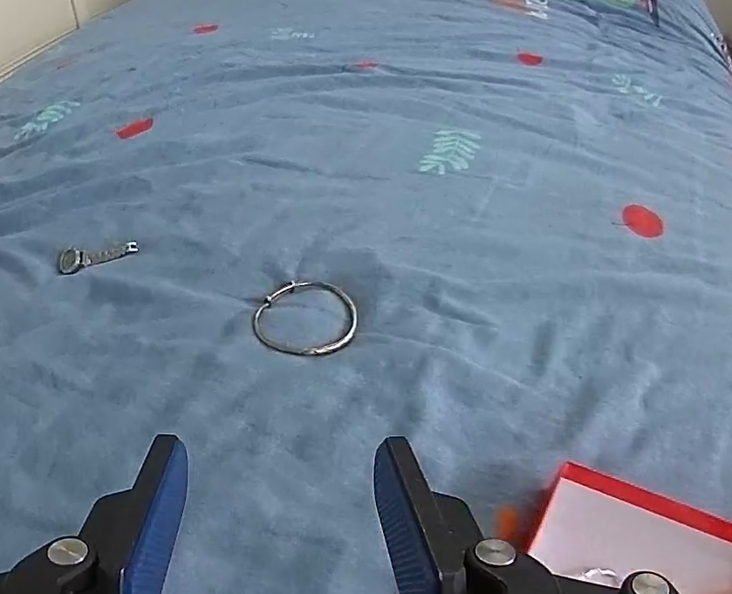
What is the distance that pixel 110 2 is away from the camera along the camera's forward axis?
4.688 ft

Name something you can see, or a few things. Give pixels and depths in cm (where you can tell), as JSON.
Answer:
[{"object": "bangle", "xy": [304, 318]}, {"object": "watch", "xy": [92, 257], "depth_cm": 41.1}, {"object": "box", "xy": [694, 518], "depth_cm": 23.1}]

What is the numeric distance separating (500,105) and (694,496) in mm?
482

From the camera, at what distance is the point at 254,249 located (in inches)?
16.18

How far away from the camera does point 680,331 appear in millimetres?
360

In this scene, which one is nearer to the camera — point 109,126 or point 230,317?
point 230,317

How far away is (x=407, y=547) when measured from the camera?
0.280ft

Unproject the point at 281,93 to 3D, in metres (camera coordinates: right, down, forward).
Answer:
(-0.096, -0.245, 0.610)

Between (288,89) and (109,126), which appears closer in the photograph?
(109,126)

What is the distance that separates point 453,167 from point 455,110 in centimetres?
13.2

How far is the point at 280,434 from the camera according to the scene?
0.992ft

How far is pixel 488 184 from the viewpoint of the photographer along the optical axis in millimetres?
485

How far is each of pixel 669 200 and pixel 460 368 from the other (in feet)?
1.10

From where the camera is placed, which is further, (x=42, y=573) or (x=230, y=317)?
(x=230, y=317)

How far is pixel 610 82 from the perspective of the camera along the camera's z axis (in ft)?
2.30

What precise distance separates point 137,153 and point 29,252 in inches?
6.36

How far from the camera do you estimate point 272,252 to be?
1.339ft

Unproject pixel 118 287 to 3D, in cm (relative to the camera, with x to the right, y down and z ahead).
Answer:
(-19.1, -0.8, 38.6)
